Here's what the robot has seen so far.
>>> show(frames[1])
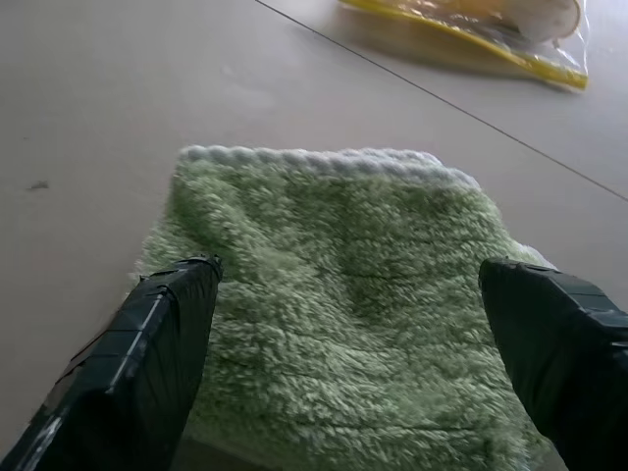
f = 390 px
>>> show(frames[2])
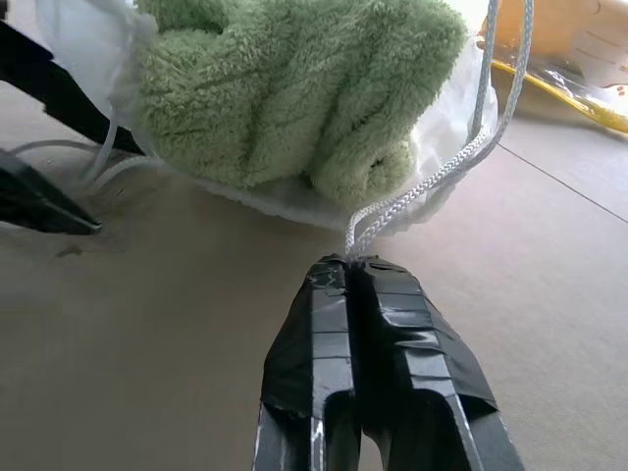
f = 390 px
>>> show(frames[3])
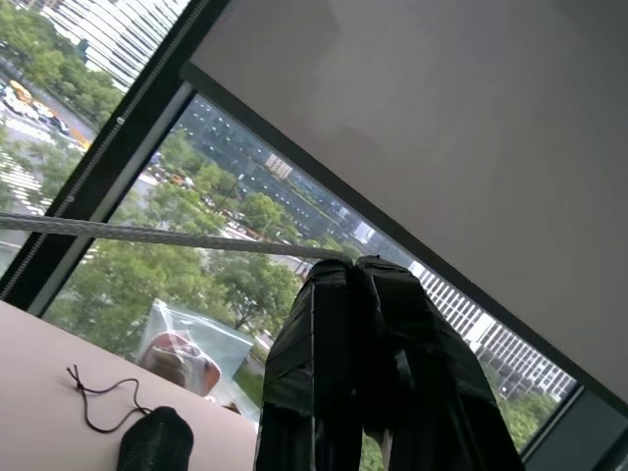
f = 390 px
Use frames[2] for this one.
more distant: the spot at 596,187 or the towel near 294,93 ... the spot at 596,187
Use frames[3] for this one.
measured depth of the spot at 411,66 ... 75 cm
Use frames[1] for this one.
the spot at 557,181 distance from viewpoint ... 22 cm
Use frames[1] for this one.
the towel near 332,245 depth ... 13 cm
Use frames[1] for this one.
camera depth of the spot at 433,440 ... 10 cm
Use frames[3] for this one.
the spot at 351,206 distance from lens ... 85 cm
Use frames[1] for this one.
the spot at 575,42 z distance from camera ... 32 cm
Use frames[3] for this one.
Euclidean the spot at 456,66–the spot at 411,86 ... 10 cm
